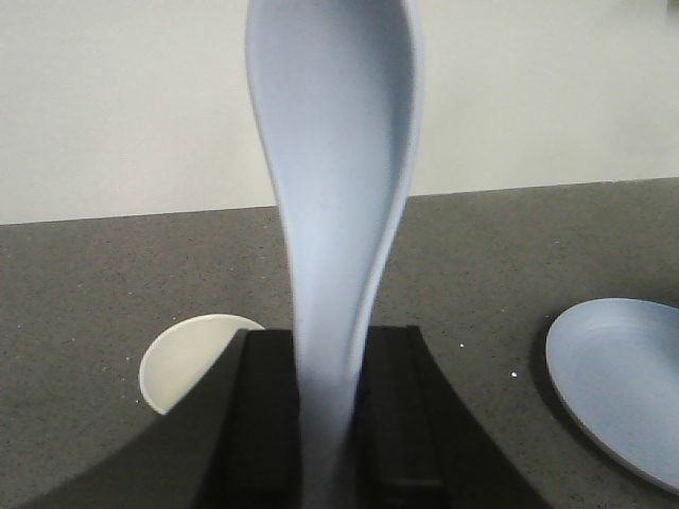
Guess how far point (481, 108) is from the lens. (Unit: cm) 71.7 centimetres
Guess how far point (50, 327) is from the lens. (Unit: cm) 53.0 centimetres
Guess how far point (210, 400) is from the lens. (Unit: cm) 8.4 centimetres
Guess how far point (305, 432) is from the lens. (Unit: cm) 9.7 centimetres
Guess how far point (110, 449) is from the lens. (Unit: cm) 42.4 centimetres
